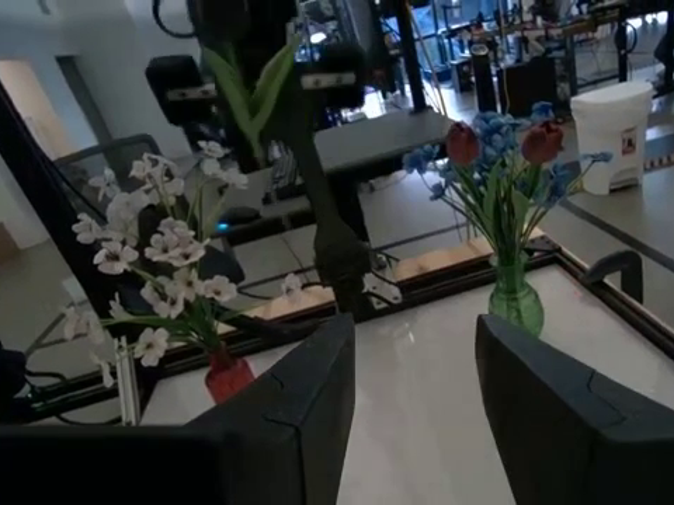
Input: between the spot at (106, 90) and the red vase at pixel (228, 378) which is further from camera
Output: the spot at (106, 90)
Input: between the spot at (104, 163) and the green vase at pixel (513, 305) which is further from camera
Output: the spot at (104, 163)
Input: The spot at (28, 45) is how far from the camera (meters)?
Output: 4.970 m
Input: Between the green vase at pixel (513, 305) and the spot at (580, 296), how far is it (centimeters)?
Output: 16.2 cm
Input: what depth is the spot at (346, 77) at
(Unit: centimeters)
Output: 41.2 cm
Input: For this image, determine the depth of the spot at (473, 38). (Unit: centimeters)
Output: 485.7 cm
